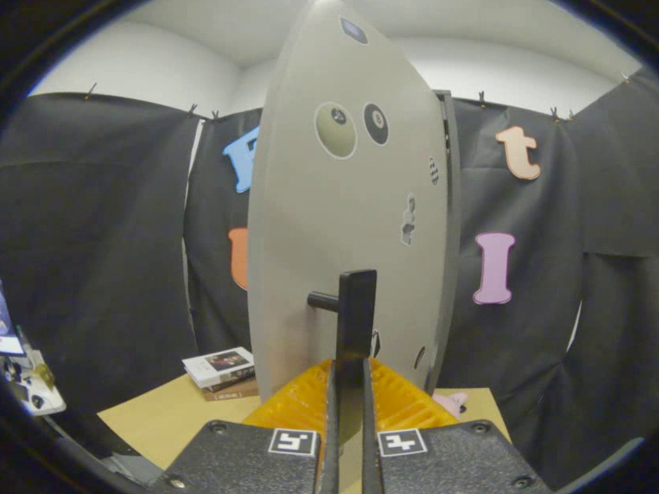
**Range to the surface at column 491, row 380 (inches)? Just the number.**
28.1

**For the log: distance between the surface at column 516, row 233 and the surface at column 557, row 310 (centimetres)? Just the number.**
39.0

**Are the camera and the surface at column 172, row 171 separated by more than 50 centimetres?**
Yep.

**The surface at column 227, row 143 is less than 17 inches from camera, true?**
Nope.

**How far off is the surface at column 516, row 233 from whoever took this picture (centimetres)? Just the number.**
73.0

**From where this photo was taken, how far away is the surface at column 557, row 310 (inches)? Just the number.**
26.4

